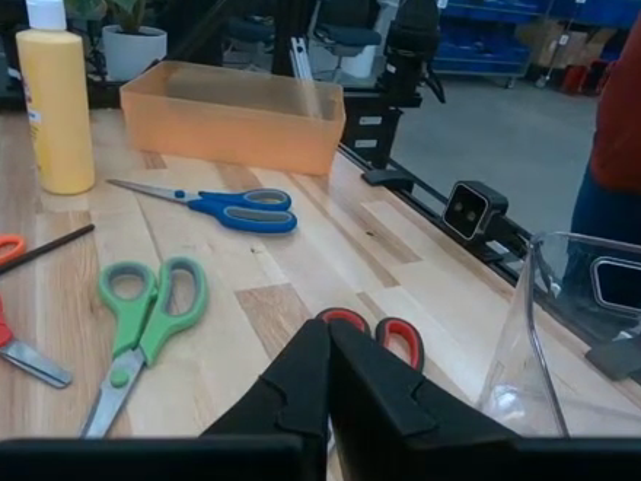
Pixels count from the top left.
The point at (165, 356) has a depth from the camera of 281 mm.
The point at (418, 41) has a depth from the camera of 824 mm.
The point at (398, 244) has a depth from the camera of 449 mm.
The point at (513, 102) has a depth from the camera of 4592 mm.
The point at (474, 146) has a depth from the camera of 3312 mm.
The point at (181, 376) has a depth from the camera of 270 mm.
